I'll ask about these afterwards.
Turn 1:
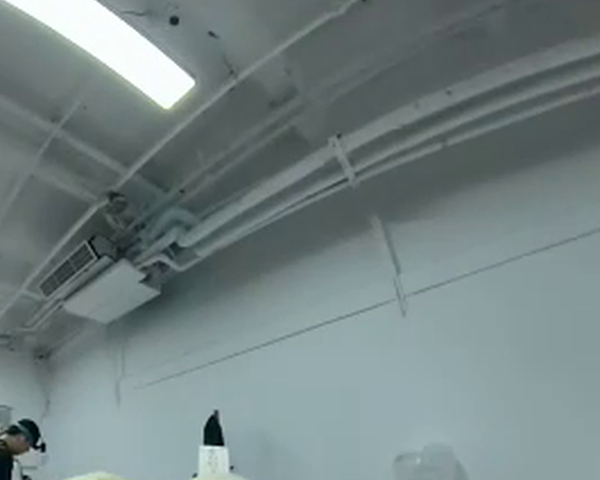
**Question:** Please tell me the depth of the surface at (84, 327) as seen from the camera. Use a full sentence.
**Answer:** Looking through the camera, the surface at (84, 327) is about 11.0 ft away.

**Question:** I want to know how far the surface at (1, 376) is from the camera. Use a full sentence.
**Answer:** The distance between the lens and the surface at (1, 376) is 9.2 ft.

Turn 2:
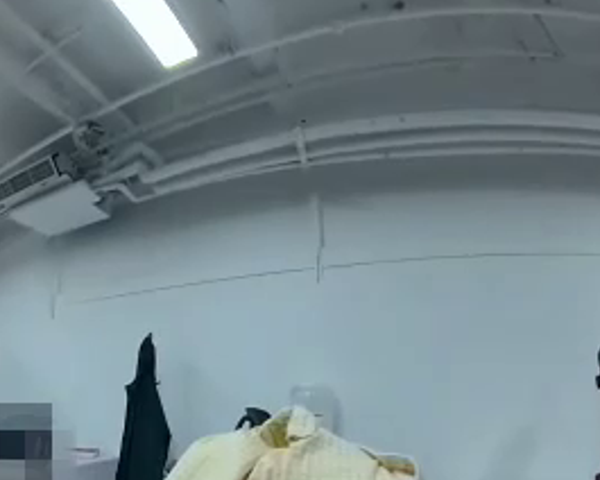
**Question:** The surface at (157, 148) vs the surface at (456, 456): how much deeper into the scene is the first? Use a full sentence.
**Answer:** The range offset of the surface at (157, 148) beyond the surface at (456, 456) is 3.2 ft.

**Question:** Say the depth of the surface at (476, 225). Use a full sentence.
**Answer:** The surface at (476, 225) has a depth from the camera of 7.4 ft.

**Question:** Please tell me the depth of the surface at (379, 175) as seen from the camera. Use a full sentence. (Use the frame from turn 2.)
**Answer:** The depth at the surface at (379, 175) is 8.4 ft.

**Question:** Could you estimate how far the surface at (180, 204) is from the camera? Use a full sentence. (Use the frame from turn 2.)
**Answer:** The picture puts the surface at (180, 204) at a depth of 9.3 ft.

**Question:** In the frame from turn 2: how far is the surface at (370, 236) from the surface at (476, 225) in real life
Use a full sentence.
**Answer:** Measured point to point, the surface at (476, 225) and the surface at (370, 236) are 2.3 ft apart.

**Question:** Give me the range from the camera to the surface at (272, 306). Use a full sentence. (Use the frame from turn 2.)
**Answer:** In camera coordinates, the surface at (272, 306) has a depth of 7.4 ft.

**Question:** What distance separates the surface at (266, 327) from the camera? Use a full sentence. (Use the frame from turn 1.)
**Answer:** From where the picture was taken, the surface at (266, 327) is about 7.2 ft away.

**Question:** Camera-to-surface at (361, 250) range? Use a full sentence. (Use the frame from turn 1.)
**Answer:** From the lens, the surface at (361, 250) is about 7.0 ft away.

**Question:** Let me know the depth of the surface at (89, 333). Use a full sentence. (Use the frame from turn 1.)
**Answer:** The surface at (89, 333) appears at a camera distance of 10.8 ft.

